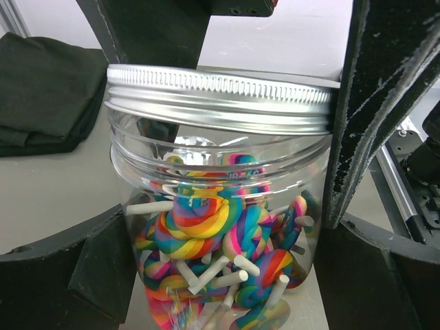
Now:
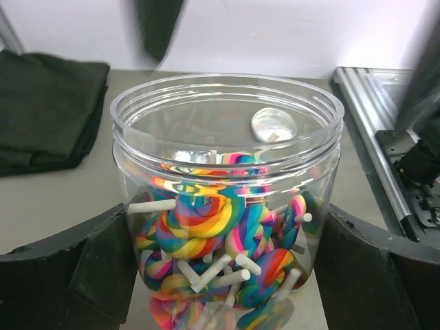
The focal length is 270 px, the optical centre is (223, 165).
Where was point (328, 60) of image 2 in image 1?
[334, 58]
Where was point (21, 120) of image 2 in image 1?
[20, 101]
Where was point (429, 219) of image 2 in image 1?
[436, 220]
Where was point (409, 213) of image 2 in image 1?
[415, 213]
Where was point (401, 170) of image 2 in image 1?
[408, 169]
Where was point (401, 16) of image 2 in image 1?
hidden
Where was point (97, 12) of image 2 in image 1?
out of view
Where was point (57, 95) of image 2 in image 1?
[58, 79]
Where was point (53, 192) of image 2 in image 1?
[47, 175]
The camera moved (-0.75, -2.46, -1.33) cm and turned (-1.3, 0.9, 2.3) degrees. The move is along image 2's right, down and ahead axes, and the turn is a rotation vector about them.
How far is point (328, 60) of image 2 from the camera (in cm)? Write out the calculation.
Same point in image 1: (334, 58)
Lens distortion: small
Without the rotation = (334, 58) rotated by (1.3, -0.9, -2.3) degrees = (326, 47)
Shift in y = 47 − 60 = -13 px
Pixels from centre = 47 − 165 = -118 px
Depth = (focal length × move down − pixels from centre × move ahead) / shift = (270 × (-2.46) − (-118) × (-1.33)) / (-13) = (-664.2 − 156.94) / (-13) = -821.14 / (-13) = 63.2 cm
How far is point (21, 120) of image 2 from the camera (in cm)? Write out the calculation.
Same point in image 1: (20, 101)
Lens distortion: small
Without the rotation = (20, 101) rotated by (1.3, -0.9, -2.3) degrees = (10, 102)
Shift in y = 102 − 120 = -18 px
Pixels from centre = 102 − 165 = -63 px
Depth = (focal length × move down − pixels from centre × move ahead) / shift = (270 × (-2.46) − (-63) × (-1.33)) / (-18) = (-664.2 − 83.79) / (-18) = -747.99 / (-18) = 41.6 cm
